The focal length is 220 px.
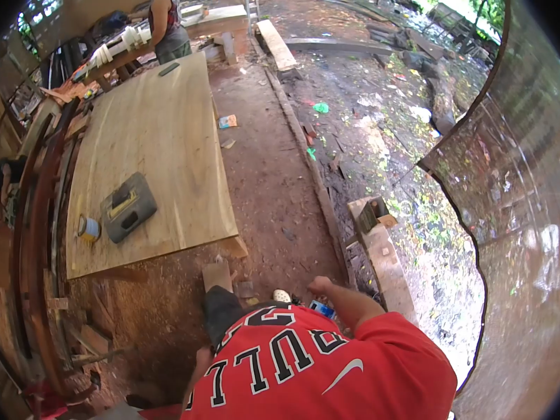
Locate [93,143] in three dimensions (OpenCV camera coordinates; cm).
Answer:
(-113.0, -42.8, 90.2)

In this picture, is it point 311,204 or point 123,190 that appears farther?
point 311,204

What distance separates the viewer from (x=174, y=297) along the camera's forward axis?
134.3 cm

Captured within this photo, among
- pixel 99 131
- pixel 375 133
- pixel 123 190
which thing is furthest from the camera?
pixel 375 133

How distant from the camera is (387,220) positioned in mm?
1062

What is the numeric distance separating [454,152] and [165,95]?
2.971 meters

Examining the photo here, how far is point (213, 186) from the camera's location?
0.848 metres

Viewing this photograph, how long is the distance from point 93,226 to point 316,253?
4.559 feet

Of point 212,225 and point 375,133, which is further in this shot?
point 375,133

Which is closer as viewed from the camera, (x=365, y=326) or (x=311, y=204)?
(x=365, y=326)

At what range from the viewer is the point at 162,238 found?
2.541 ft

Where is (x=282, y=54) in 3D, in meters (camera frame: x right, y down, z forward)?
(0.044, -1.632, 1.838)

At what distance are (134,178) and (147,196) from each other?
0.499 ft

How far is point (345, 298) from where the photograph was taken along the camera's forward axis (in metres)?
0.516

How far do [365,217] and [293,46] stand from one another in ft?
8.088

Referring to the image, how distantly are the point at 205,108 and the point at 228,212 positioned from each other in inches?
23.05

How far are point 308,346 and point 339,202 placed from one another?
5.427 ft

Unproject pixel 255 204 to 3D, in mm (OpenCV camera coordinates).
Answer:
(-183, -38, 1609)

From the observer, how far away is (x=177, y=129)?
927 millimetres

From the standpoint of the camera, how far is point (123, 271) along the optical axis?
1.304 m

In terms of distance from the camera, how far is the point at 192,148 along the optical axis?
907mm

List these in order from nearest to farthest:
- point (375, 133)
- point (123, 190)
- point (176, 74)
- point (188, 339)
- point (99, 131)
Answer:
point (123, 190), point (99, 131), point (176, 74), point (188, 339), point (375, 133)

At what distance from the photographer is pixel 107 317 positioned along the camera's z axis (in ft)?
3.800
